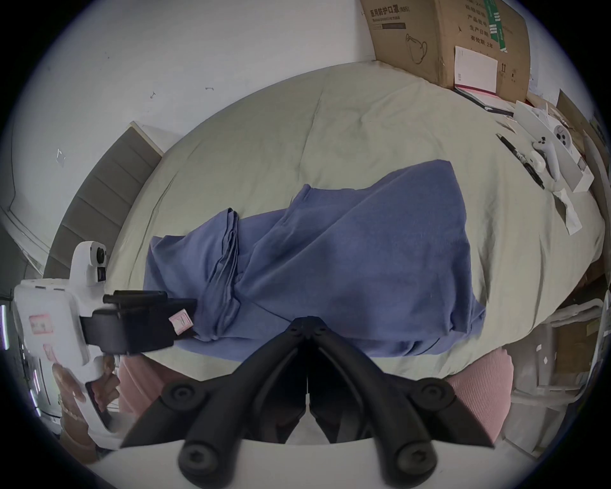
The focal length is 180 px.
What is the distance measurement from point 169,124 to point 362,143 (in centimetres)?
129.0

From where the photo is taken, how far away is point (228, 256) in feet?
0.70

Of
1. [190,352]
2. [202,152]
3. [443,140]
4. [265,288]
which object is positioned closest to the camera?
[265,288]

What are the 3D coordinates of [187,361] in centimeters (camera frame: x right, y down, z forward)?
(-16.1, 16.0, 17.8)

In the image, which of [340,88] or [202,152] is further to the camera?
[202,152]

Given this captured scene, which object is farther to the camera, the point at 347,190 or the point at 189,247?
the point at 189,247

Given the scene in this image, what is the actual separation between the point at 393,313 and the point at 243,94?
1.19 meters

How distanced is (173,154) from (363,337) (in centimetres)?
106.3

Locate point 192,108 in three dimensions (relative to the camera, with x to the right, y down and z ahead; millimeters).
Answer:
(-691, -835, 748)

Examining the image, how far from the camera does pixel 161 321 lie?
0.12m

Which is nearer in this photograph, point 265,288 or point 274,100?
point 265,288

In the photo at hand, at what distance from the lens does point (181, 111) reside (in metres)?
0.74

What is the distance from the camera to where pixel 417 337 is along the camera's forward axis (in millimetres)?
98

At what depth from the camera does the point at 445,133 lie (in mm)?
209

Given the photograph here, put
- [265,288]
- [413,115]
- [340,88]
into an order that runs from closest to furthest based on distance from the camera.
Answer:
[265,288] < [413,115] < [340,88]

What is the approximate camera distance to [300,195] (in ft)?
0.68

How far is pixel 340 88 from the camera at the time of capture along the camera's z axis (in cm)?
39.6

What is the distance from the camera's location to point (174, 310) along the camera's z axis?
137 millimetres

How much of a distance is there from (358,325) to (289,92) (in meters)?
0.73

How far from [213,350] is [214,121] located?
0.96m

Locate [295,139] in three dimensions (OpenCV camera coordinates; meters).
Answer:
(-0.020, -0.202, 0.310)

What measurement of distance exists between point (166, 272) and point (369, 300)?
10.84 inches

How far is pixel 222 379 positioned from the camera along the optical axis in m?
0.05
